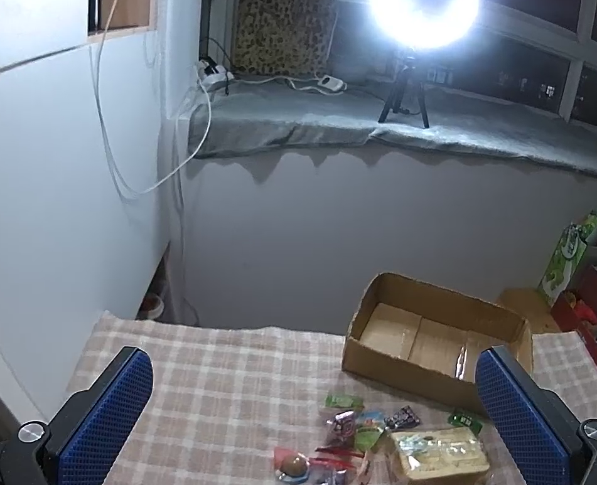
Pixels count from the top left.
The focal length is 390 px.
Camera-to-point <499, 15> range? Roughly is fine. 1.28 m
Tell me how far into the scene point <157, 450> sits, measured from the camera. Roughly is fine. 0.38 m
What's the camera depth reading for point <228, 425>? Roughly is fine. 0.42 m
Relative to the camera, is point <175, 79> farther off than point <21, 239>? Yes
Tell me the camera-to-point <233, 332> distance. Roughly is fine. 0.54 m
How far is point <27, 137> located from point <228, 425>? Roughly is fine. 0.40 m
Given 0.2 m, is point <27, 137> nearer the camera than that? No
